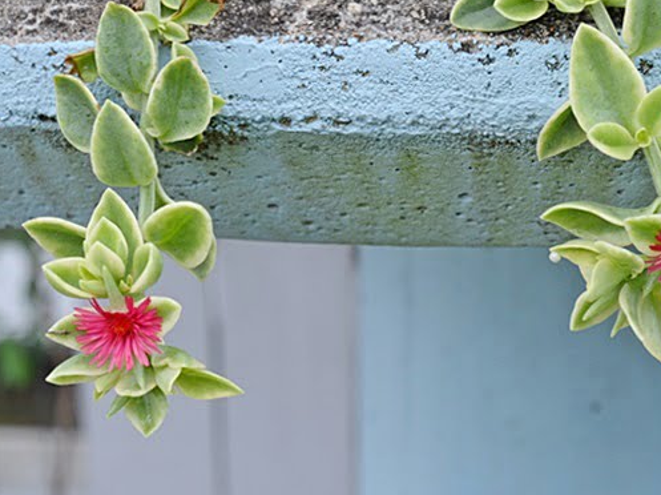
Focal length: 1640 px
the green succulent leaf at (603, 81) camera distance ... 0.27 metres.
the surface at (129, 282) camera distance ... 0.27 metres.
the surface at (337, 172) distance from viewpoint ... 0.29 metres.
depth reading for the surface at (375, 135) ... 0.28 metres.
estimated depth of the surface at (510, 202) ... 0.29 metres.
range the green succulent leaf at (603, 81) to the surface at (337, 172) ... 0.05 metres.
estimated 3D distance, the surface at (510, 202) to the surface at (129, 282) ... 0.07 metres.
